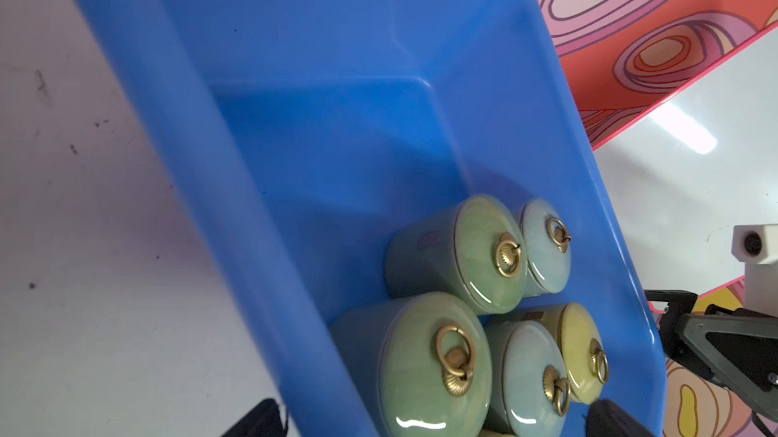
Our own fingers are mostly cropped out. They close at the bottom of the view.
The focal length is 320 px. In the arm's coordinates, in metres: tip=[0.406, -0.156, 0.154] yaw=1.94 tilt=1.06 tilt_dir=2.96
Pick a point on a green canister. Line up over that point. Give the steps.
Green canister: pixel (421, 377)
Going straight down, the gripper lands at: (273, 394)
Error right in the picture ≈ 0.029 m
Error up in the picture ≈ 0.009 m
Picture right, in the arm's axes = (cos(yaw), sin(yaw)) = (cos(1.94), sin(1.94)) = (-0.361, 0.933)
Picture up, in the arm's axes = (-sin(yaw), cos(yaw)) = (-0.933, -0.361)
Move = error right × picture right + error up × picture up = 0.029 × (-0.361, 0.933) + 0.009 × (-0.933, -0.361) = (-0.019, 0.024) m
Target = tip + move = (0.406, -0.156) + (-0.019, 0.024) = (0.387, -0.132) m
Distance to move = √((-0.019)² + 0.024²) = 0.031 m
Lined up before the move (within 0.02 m)? 0.031 ≥ 0.02, so no
